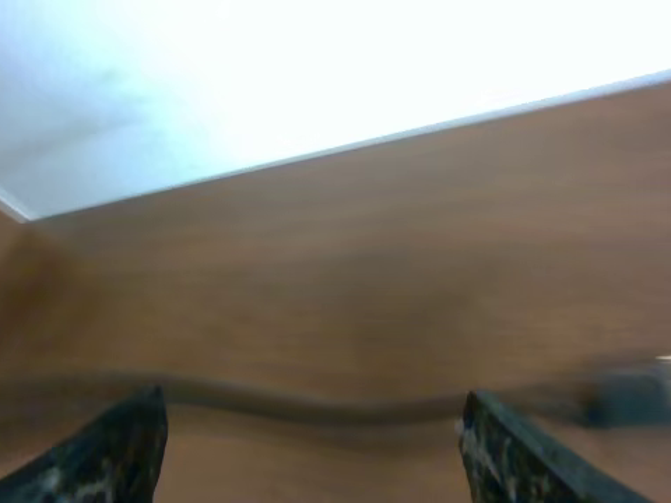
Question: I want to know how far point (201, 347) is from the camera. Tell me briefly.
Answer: The range from the camera to point (201, 347) is 41.8cm.

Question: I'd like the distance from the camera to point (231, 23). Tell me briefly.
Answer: The z-distance from the camera to point (231, 23) is 41.8cm.

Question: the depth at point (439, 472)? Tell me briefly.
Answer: The z-distance from the camera to point (439, 472) is 25.9cm.

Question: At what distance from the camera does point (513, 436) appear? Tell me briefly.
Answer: Along the camera's viewing axis, point (513, 436) is 7.4cm out.

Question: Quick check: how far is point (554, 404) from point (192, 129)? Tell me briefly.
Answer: The distance separating point (554, 404) and point (192, 129) is roughly 47.7cm.

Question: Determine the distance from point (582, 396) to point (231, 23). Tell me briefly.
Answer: From point (582, 396) to point (231, 23) it is 40.9cm.

